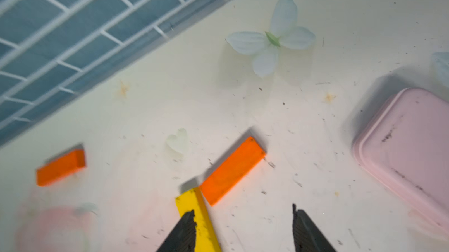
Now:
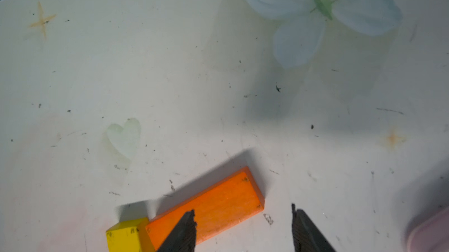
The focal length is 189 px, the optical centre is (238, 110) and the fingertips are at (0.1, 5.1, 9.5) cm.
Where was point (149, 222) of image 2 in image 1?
[199, 186]
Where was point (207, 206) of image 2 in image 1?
[232, 165]
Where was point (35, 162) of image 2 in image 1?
[124, 173]
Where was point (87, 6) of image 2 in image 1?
[148, 75]
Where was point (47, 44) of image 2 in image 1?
[126, 101]
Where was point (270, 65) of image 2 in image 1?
[253, 78]
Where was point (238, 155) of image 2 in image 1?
[246, 132]
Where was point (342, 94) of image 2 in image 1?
[295, 82]
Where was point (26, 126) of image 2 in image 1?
[116, 152]
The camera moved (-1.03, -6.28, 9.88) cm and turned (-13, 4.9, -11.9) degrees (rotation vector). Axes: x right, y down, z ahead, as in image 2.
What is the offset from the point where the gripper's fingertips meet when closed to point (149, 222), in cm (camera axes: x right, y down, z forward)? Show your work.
Match in image 1: (199, 186)
Lens distortion: small
With the camera's turn undone = (199, 186) rotated by (13, -4.9, 11.9) degrees = (174, 130)
Disparity in y = 130 − 222 = -92 px
Pixels from centre = 130 − 110 = 20 px
Depth = (focal length × move down − pixels from centre × move ahead) ÷ disparity = (189 × (-6.28) − 20 × 9.88) ÷ (-92) = (-1186.92 − 197.6) ÷ (-92) = -1384.52 ÷ (-92) = 15.0 cm
Right of the camera ≈ -7.2 cm
Down from the camera ≈ 8.2 cm
From the fingertips = (right, down, depth) − fingertips = (-7.2, 8.2, 15.0) − (0.1, 5.1, 9.5) = (-7.3, 3.1, 5.5) cm
Would the fingertips close on that exact spot? no
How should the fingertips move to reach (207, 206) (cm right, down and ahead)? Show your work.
Match in image 1: (232, 165)
Lens distortion: small
With the camera's turn undone = (232, 165) rotated by (13, -4.9, 11.9) degrees = (210, 117)
Disparity in y = 117 − 206 = -89 px
Pixels from centre = 117 − 110 = 7 px
Depth = (focal length × move down − pixels from centre × move ahead) ÷ disparity = (189 × (-6.28) − 7 × 9.88) ÷ (-89) = (-1186.92 − 69.16) ÷ (-89) = -1256.08 ÷ (-89) = 14.1 cm
Right of the camera ≈ -2.3 cm
Down from the camera ≈ 6.7 cm
From the fingertips = (right, down, depth) − fingertips = (-2.3, 6.7, 14.1) − (0.1, 5.1, 9.5) = (-2.4, 1.6, 4.6) cm
Would the fingertips close on that exact spot? no
